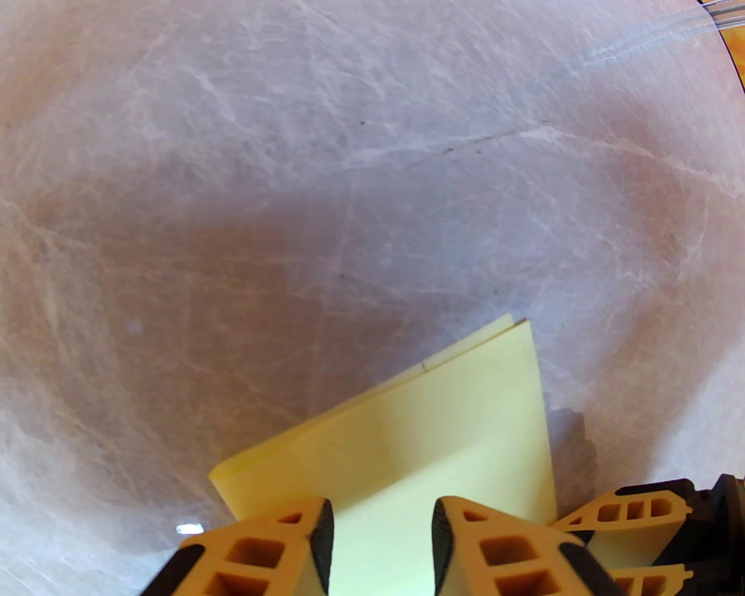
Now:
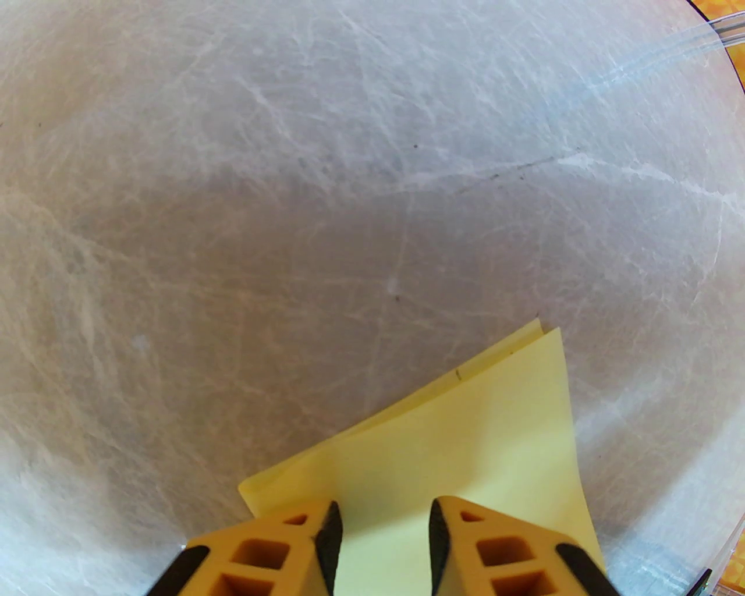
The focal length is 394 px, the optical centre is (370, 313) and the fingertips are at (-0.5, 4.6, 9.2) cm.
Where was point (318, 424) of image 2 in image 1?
[265, 402]
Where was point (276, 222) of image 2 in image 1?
[220, 204]
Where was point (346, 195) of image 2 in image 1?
[288, 175]
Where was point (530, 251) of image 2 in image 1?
[487, 226]
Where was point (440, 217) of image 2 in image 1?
[388, 193]
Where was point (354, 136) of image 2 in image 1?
[299, 116]
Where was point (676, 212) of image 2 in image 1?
[657, 188]
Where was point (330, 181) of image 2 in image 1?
[273, 162]
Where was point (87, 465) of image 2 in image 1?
[57, 444]
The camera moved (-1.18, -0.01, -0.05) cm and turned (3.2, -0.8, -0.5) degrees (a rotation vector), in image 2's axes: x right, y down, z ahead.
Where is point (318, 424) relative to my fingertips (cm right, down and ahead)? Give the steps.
In image 1: (265, 402)
Lens distortion: small
With the camera's turn undone = (265, 402) rotated by (-3.2, 0.8, 0.5) degrees = (269, 424)
Disparity in x = 269 - 318 = -49 px
Pixels from centre = 269 - 370 = -101 px
Depth = (focal length × move right - pixels from centre × move ahead) / disparity = (394 × (-1.18) - (-101) × (-0.05)) / (-49) = (-464.92 - 5.05) / (-49) = -469.97 / (-49) = 9.6 cm
Right of the camera = (x - centre x) × depth / focal length = (318 - 370) × 9.6 / 394 = -1.3 cm
Down from the camera = (y - centre y) × depth / focal length = (424 - 313) × 9.6 / 394 = 2.7 cm
Offset = (right, down, depth) - fingertips = (-1.3, 2.7, 9.6) - (-0.5, 4.6, 9.2) = (-0.8, -1.9, 0.4) cm
If I closed now, would that point be between the fingertips? maybe
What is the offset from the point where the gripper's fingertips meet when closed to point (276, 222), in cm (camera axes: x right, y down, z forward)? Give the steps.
In image 1: (220, 204)
Lens distortion: too large to triangulate
Estimated depth ≈ 8.4 cm
Right of the camera = (x - centre x) × depth / focal length = (276 - 370) × 8.4 / 394 = -2.0 cm
Down from the camera = (y - centre y) × depth / focal length = (222 - 313) × 8.4 / 394 = -1.9 cm
Offset = (right, down, depth) - fingertips = (-2.0, -1.9, 8.4) - (-0.5, 4.6, 9.2) = (-1.5, -6.5, -0.8) cm
If I closed now, would that point be between the fingertips? no
